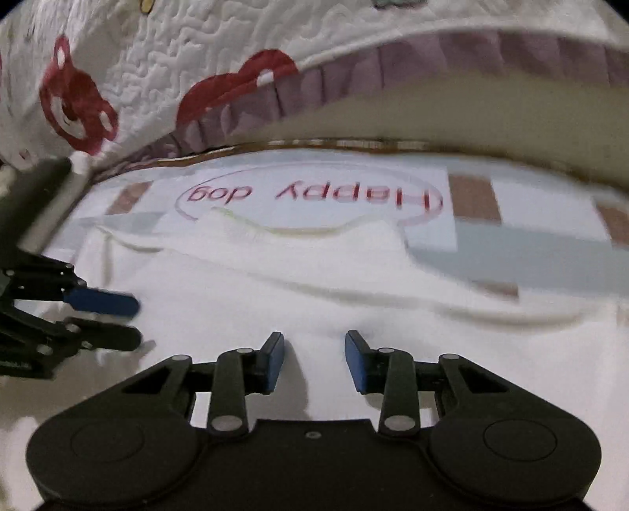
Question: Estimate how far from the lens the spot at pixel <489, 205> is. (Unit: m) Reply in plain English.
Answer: The depth of the spot at pixel <489, 205> is 0.219m.

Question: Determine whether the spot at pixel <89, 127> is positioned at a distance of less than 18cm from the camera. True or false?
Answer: False.

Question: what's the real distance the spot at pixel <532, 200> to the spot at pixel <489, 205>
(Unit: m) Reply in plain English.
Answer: The segment joining the spot at pixel <532, 200> and the spot at pixel <489, 205> has a length of 0.053m.

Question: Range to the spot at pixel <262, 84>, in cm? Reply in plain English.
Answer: Along the camera's viewing axis, the spot at pixel <262, 84> is 28.4cm out.

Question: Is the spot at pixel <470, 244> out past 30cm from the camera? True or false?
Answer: False.

